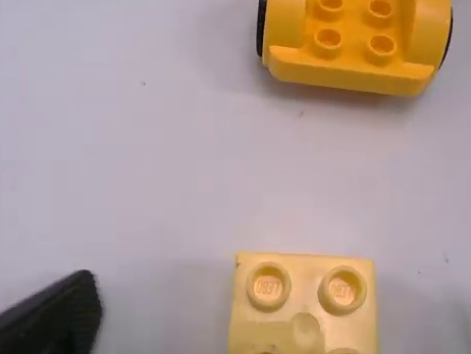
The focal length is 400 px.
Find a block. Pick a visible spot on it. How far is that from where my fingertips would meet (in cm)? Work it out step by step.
Where the fingertips would meet: pixel (290, 292), depth ≈ 9.5 cm
Block: pixel (303, 326), depth ≈ 8.4 cm
Forward = object depth − fingertip depth = 8.4 − 9.5 = -1.1 cm
Right of the fingertips ≈ 0.3 cm
Down from the fingertips ≈ 0.4 cm
Straight-line distance = √(forward² + right² + down²) = √((-1.1)² + 0.3² + 0.4²) = 1.2 cm
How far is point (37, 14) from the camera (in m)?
0.147
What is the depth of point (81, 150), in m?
0.122
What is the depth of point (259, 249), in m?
0.112
